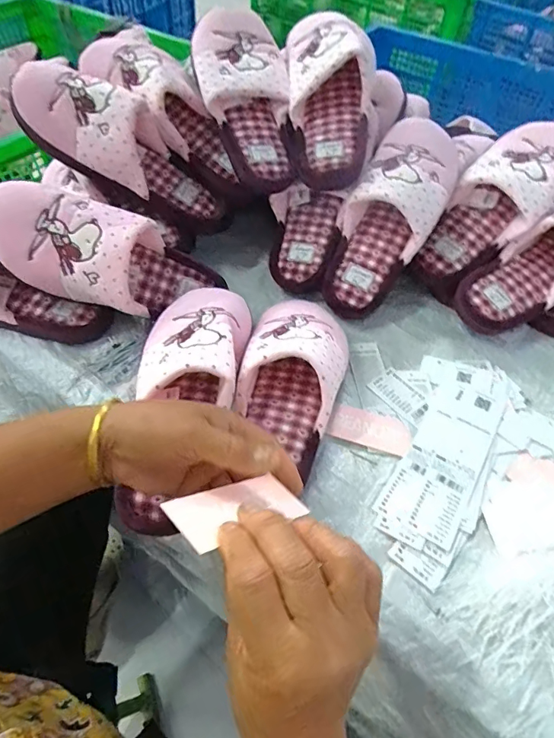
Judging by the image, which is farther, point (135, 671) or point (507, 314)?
point (135, 671)

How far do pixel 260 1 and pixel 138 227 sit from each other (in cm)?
212.4

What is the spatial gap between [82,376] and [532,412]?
1.586 feet

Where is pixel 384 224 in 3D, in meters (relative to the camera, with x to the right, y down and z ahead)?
(0.132, -0.177, 0.558)

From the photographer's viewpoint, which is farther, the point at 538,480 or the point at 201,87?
the point at 201,87

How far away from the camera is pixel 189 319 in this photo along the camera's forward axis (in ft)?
1.52

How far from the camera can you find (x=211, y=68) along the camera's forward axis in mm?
540

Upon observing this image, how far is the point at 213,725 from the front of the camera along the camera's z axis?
0.73 metres

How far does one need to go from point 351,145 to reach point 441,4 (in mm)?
1485

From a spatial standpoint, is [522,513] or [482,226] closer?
[522,513]

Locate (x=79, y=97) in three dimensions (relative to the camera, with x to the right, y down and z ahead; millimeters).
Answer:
(-216, -297, 496)

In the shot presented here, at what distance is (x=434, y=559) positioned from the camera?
387 mm

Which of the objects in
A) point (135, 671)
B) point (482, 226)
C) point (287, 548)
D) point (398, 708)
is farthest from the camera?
point (135, 671)

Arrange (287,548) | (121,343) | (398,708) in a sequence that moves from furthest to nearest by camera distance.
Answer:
(121,343)
(398,708)
(287,548)

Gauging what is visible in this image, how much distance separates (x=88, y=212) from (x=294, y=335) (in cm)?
24.7

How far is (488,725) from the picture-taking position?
1.067ft

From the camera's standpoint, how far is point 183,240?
1.941ft

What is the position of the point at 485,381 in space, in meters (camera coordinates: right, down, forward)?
(0.235, 0.014, 0.512)

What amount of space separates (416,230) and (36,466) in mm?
438

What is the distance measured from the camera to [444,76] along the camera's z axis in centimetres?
120.9

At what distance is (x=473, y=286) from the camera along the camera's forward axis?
551 millimetres

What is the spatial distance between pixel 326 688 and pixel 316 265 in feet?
1.50

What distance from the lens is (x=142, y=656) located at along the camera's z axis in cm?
78.1
